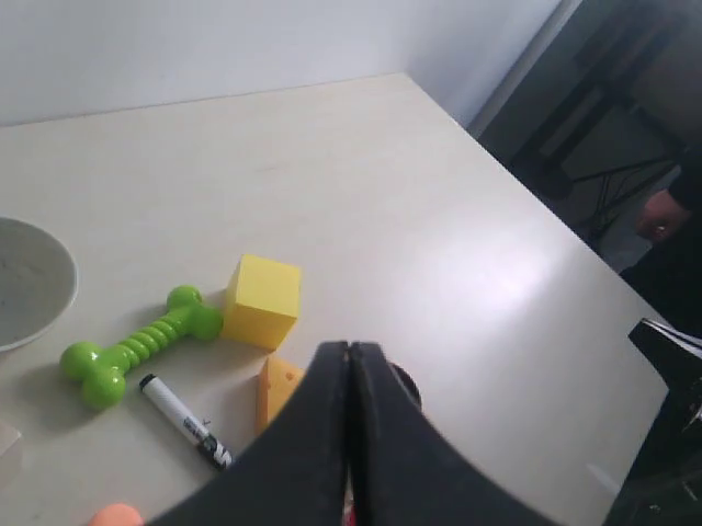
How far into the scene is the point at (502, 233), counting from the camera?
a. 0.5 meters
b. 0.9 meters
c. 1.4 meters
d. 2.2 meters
b. 0.9 meters

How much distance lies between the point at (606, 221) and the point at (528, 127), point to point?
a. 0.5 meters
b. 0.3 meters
a. 0.5 meters

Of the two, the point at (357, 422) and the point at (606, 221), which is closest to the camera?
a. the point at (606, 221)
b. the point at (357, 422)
b. the point at (357, 422)

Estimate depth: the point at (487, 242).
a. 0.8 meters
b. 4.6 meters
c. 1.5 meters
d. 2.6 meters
a. 0.8 meters

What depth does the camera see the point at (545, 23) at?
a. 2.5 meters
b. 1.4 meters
b. 1.4 meters

